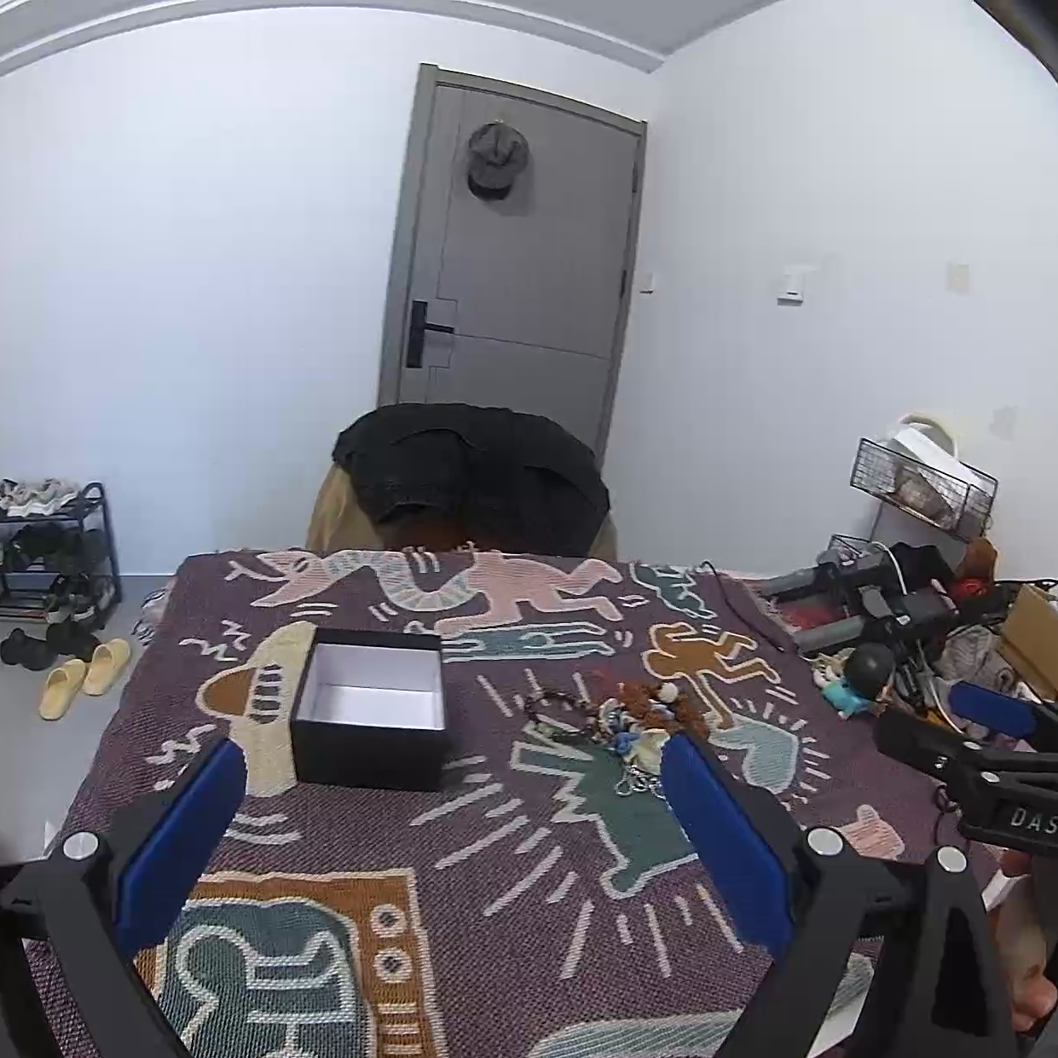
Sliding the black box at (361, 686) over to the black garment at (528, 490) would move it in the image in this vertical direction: up.
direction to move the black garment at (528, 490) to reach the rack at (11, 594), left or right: left
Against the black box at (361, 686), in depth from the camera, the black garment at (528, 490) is farther.
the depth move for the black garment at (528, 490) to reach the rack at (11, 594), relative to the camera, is farther
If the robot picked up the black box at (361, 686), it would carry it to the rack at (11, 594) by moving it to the left in the frame.
